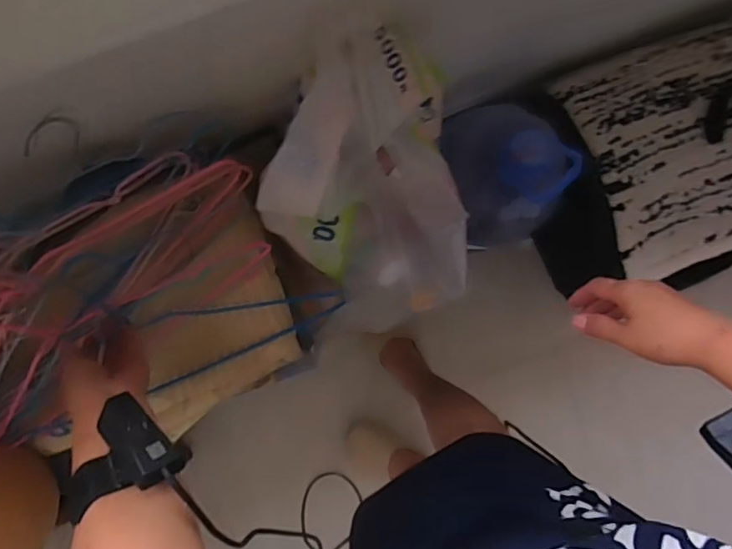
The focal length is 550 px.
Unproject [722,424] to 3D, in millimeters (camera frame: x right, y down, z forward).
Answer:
(241, 101, 374)

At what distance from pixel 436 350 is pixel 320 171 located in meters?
0.832

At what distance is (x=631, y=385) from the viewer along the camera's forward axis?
1167 mm

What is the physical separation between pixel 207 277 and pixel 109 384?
0.174 m

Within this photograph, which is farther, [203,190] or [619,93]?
[619,93]

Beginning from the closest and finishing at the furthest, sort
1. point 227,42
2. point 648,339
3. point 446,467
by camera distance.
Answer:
point 648,339 < point 227,42 < point 446,467

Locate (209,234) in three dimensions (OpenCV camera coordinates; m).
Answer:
(-0.179, -0.045, 0.634)

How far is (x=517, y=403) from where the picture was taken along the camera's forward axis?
4.144 feet

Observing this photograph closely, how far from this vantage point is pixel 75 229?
1.794ft

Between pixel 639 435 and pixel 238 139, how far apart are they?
1.017 m

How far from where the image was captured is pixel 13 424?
2.091 feet

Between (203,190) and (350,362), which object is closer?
(203,190)

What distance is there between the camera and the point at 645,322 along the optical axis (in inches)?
17.68

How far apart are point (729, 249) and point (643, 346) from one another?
0.672 m

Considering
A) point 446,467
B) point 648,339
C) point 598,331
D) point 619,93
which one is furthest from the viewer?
point 619,93

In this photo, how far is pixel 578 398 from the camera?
1219 mm

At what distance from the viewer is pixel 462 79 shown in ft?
3.281

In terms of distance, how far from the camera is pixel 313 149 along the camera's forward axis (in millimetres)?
496

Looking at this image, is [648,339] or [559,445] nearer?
[648,339]

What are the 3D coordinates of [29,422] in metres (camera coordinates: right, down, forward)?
(-0.396, 0.175, 0.653)

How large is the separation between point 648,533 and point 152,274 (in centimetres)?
51.3

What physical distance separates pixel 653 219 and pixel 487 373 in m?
0.513

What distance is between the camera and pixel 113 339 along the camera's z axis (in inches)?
23.82
